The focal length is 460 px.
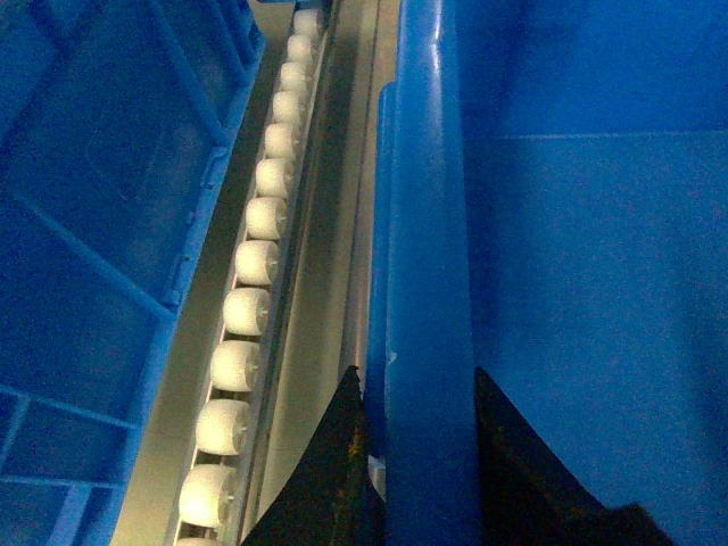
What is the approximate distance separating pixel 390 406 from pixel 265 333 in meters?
0.211

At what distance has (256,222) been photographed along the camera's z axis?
0.989 feet

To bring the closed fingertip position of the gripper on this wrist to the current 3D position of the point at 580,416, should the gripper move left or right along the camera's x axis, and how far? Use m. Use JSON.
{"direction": "right", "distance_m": 0.093}

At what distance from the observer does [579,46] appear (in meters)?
0.226

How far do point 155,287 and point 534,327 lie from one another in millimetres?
223

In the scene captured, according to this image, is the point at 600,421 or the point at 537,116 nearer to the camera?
the point at 600,421

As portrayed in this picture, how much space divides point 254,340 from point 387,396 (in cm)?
20.5

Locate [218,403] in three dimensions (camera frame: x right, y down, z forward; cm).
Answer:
(-8.7, 6.8, 25.6)

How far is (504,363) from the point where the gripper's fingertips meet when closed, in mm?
146

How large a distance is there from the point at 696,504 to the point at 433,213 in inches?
8.16

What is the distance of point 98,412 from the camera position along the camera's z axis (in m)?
0.232

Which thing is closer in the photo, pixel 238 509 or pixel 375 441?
pixel 375 441

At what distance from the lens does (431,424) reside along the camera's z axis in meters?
0.076

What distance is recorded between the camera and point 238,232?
1.047ft

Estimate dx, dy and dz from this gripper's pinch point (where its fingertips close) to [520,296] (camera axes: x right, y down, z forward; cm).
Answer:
(7.0, -1.5, 14.7)

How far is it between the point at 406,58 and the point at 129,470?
253 millimetres

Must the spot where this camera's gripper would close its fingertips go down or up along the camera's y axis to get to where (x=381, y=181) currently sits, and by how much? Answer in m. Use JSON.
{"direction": "up", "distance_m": 0.044}

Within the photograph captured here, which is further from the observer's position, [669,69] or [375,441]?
[669,69]

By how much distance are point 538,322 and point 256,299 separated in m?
0.159

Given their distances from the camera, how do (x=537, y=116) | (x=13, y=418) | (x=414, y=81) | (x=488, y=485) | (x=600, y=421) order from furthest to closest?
(x=537, y=116)
(x=600, y=421)
(x=13, y=418)
(x=414, y=81)
(x=488, y=485)

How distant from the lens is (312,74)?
1.288ft

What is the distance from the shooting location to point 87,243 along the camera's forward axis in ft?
0.695

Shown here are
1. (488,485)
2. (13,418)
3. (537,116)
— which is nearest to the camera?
(488,485)

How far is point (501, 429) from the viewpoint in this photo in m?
0.077

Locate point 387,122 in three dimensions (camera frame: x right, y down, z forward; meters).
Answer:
(0.003, -0.036, 0.103)

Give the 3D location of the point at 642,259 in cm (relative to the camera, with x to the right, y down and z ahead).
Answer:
(15.0, -1.3, 25.5)

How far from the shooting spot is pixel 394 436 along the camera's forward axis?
0.076 m
